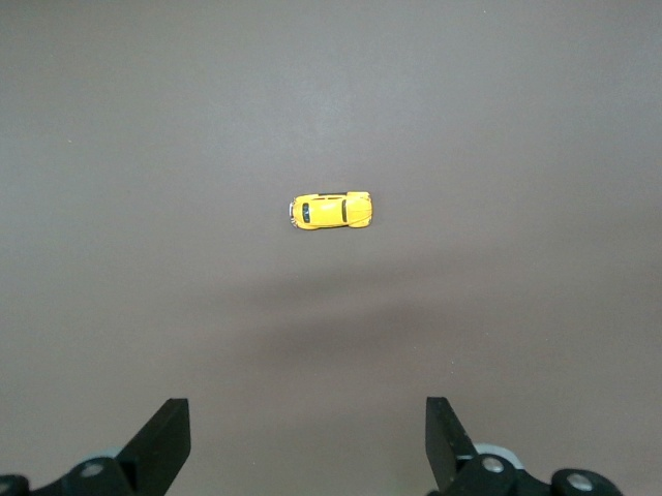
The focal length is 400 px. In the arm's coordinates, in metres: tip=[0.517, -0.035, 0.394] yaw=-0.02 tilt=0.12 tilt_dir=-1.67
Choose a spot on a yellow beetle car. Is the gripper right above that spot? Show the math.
Yellow beetle car: at (318, 211)
Going straight down, the gripper lands at: (329, 238)
Error right in the image ≈ -0.013 m
Error up in the image ≈ 0.042 m
Image right, in the arm's axes = (cos(yaw), sin(yaw)) = (cos(-0.02), sin(-0.02)) = (1.000, -0.020)
Image up, in the arm's axes = (-sin(yaw), cos(yaw)) = (0.020, 1.000)
Move = error right × image right + error up × image up = -0.013 × (1.000, -0.020) + 0.042 × (0.020, 1.000) = (-0.012, 0.042) m
Target = tip + move = (0.517, -0.035) + (-0.012, 0.042) = (0.505, 0.007) m
Distance to move = √((-0.012)² + 0.042²) = 0.044 m
Lined up (within 0.02 m)? 0.044 ≥ 0.02, so no
